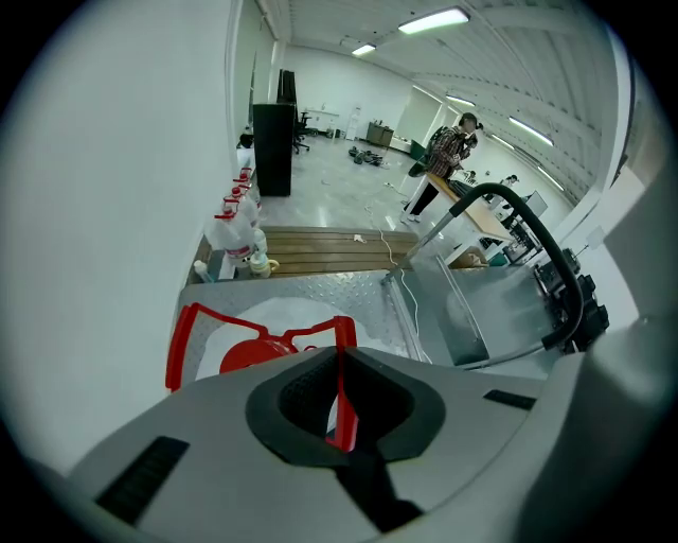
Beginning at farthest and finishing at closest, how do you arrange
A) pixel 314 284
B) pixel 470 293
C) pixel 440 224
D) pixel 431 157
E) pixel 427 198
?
pixel 427 198 > pixel 431 157 > pixel 470 293 > pixel 314 284 > pixel 440 224

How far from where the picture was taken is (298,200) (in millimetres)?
1902

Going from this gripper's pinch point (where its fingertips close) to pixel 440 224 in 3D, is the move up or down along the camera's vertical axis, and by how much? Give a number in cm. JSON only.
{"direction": "up", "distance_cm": 21.8}

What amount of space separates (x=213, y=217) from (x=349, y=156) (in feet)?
12.240

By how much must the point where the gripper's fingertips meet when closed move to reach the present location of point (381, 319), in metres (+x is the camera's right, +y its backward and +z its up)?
(0.197, -0.608, -0.185)

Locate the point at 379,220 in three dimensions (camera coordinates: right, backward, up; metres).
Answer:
(0.550, -2.029, 0.661)

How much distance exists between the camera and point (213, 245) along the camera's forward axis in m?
0.889

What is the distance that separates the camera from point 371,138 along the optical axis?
458.3cm

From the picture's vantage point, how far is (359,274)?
840 mm

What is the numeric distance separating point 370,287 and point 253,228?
3.228ft

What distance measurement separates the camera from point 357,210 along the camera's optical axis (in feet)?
6.721

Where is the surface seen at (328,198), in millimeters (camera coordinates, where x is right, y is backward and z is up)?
(-132, -2071, 972)

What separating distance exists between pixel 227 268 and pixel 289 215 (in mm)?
957

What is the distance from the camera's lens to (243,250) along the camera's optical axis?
41.92 inches

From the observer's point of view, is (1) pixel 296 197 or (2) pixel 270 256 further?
(1) pixel 296 197

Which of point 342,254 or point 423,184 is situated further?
point 423,184

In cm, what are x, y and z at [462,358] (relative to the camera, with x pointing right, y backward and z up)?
(41.9, -41.4, -30.3)

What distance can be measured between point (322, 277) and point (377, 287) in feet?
0.958

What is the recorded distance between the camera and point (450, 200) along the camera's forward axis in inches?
52.69

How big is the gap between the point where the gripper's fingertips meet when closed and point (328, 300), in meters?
0.613

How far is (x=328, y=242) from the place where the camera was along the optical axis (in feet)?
4.673

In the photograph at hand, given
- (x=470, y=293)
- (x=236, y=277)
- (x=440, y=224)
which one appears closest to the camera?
(x=440, y=224)

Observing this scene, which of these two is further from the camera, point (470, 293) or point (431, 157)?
point (431, 157)

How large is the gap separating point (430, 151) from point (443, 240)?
1.292 m

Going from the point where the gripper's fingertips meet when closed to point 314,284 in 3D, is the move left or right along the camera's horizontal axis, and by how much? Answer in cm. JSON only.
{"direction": "left", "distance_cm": 12.4}

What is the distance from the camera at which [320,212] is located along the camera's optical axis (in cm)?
184.6

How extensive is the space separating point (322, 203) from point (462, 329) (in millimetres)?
1982
